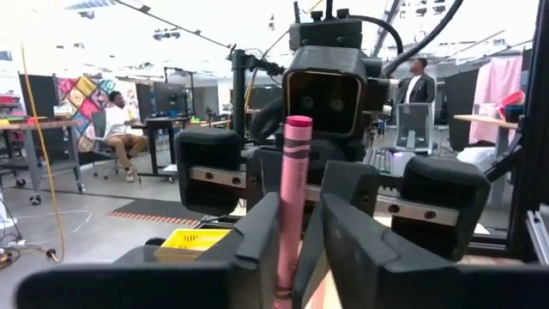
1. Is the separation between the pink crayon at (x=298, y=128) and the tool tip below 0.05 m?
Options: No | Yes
Yes
